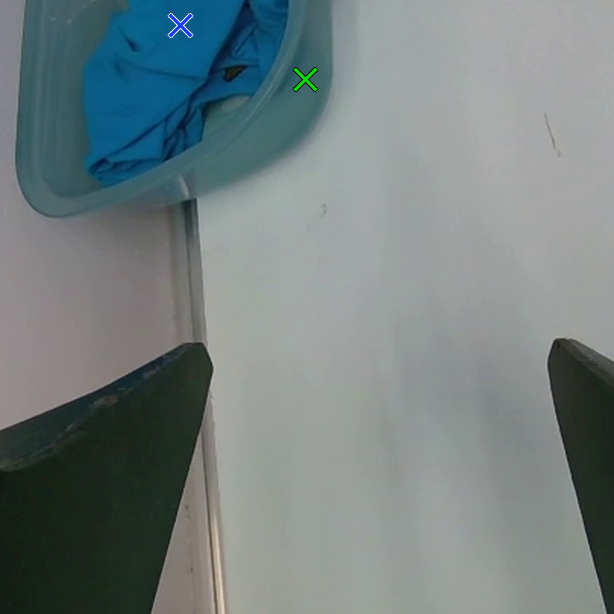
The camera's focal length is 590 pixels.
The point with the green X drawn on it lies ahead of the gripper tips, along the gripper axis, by 22.6 cm.
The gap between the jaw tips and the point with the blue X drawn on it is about 34.0 cm.
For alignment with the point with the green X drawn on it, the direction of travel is left.
